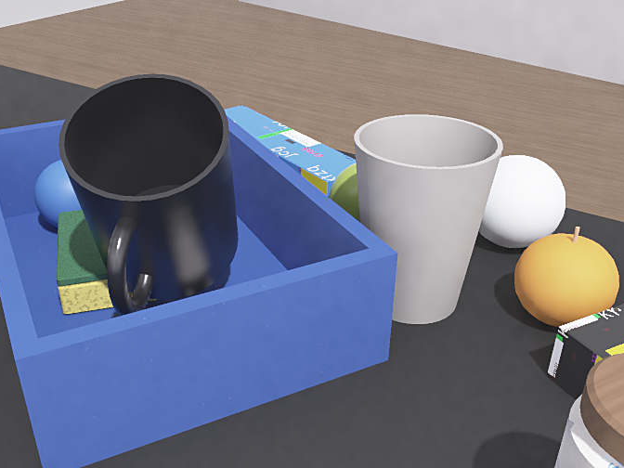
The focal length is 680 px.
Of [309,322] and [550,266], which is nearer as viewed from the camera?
[309,322]

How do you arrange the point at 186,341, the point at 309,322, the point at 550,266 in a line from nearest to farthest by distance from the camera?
the point at 186,341
the point at 309,322
the point at 550,266

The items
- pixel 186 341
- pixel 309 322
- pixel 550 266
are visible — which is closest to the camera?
pixel 186 341

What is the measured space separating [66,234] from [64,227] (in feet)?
0.034

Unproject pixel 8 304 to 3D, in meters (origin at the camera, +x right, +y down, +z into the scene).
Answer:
(-0.148, 0.034, 0.325)

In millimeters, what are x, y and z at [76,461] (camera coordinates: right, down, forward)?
(-116, 113, 330)

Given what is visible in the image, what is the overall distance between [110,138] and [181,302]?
0.134m

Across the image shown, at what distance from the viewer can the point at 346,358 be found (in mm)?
392

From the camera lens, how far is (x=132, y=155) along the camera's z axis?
1.415 feet

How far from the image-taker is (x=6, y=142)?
52.5 centimetres

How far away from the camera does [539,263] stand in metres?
0.421

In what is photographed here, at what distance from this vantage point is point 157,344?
322 mm

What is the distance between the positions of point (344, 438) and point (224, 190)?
0.148 meters

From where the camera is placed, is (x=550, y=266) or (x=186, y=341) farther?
(x=550, y=266)

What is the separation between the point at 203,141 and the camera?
1.372 ft

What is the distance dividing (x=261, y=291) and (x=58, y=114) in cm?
54.3

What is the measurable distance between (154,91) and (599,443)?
11.46 inches

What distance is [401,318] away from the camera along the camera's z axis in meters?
0.441

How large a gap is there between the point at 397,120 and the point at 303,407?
0.194 m

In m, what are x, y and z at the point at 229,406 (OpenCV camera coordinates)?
(-0.044, 0.093, 0.364)

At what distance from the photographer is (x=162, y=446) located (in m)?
0.347

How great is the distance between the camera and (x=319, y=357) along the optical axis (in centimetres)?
38.1
